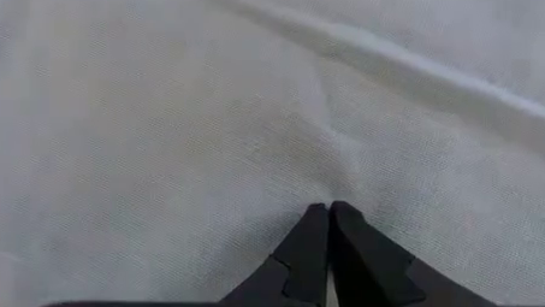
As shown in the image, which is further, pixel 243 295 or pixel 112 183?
pixel 112 183

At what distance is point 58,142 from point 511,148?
0.450 ft

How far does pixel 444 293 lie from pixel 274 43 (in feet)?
0.278

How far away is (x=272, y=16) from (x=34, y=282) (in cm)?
10.9

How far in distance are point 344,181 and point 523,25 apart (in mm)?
71

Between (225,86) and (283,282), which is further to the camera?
(225,86)

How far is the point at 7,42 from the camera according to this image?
0.415 feet

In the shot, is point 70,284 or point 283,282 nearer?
point 283,282

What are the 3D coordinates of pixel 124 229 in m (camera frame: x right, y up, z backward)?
(-0.045, -0.023, -0.118)

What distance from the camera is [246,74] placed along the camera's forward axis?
0.391 ft

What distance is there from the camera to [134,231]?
0.387 feet

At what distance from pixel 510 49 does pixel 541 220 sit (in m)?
0.051

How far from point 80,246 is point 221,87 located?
65 mm

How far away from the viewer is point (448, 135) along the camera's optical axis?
0.370 feet

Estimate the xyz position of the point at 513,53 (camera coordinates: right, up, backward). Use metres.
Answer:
(0.071, 0.030, -0.113)

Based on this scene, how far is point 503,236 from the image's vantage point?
10.9 cm

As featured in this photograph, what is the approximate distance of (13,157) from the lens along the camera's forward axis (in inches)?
4.82

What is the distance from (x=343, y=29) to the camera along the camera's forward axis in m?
0.117

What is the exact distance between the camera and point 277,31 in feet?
0.391

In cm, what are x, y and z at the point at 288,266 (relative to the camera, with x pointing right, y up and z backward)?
(0.3, -2.0, -7.0)

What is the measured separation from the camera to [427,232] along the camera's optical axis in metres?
0.110
